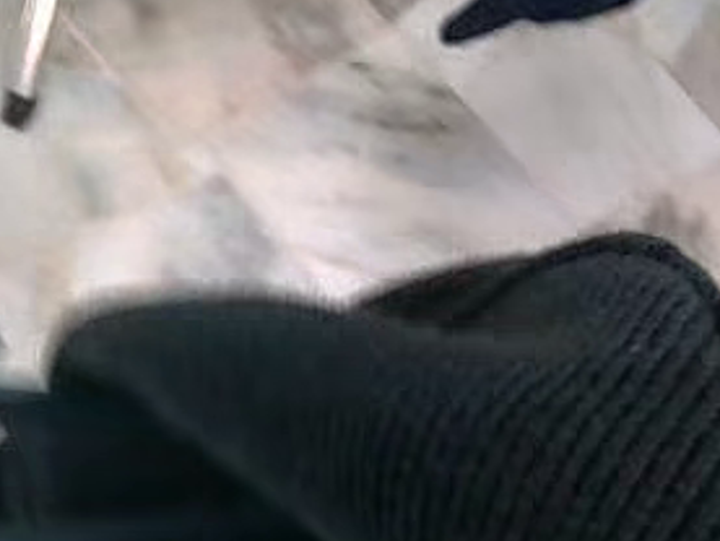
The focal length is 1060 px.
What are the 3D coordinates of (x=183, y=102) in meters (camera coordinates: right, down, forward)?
(-0.178, -0.173, 1.169)

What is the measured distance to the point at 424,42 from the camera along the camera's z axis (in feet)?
4.274

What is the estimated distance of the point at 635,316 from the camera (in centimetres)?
6.8

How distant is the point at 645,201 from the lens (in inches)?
48.94

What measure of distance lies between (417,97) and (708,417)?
47.61 inches

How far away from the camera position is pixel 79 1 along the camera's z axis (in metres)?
1.213

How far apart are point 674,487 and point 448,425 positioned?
0.014 metres

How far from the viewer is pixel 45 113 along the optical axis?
1.124 metres

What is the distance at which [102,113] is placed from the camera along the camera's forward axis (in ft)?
3.737

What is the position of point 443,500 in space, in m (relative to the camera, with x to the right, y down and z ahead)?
(0.005, 0.013, 0.061)

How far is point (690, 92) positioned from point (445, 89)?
13.56 inches

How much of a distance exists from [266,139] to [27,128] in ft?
0.752

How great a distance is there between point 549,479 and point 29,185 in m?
1.068

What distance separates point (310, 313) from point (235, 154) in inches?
42.44

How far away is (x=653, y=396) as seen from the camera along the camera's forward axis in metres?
0.061

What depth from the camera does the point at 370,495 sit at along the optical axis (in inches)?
2.56

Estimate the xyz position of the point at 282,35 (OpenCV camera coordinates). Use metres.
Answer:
(-0.082, -0.264, 1.256)

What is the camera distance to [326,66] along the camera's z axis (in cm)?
124.4
